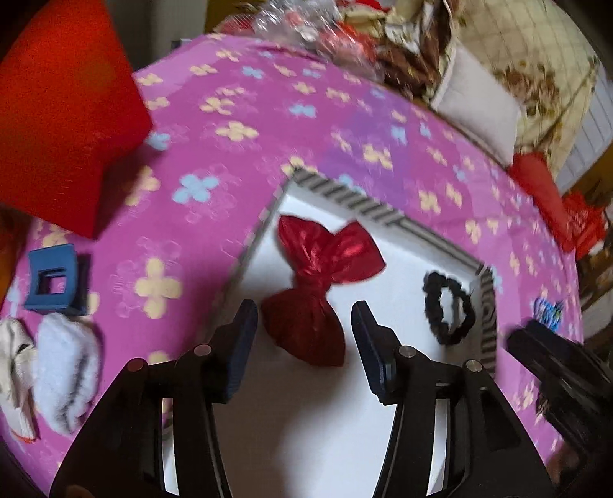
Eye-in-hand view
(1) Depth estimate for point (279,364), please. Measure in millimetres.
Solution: 141 millimetres
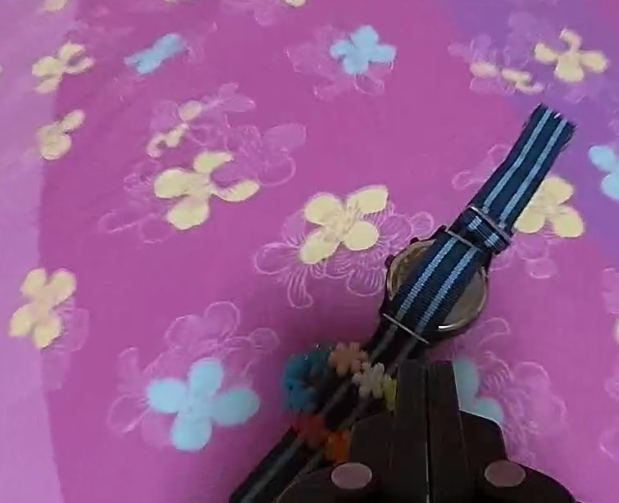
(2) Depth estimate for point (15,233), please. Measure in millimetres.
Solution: 239 millimetres
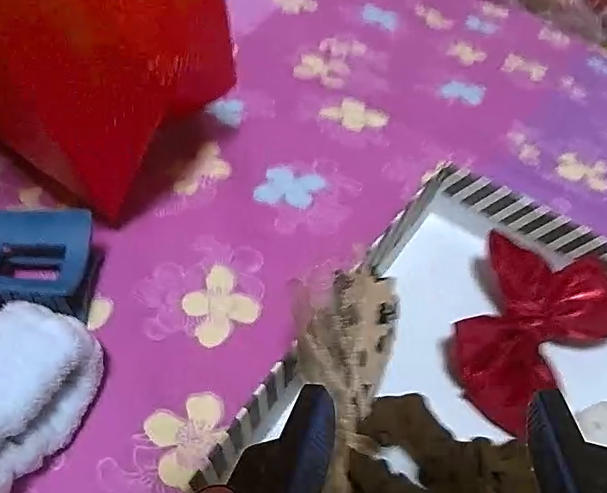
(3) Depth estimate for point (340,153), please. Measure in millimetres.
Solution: 337 millimetres
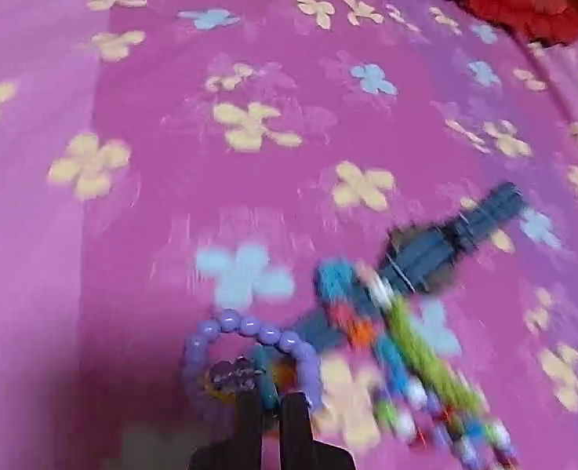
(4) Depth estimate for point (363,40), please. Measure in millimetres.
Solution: 378 millimetres
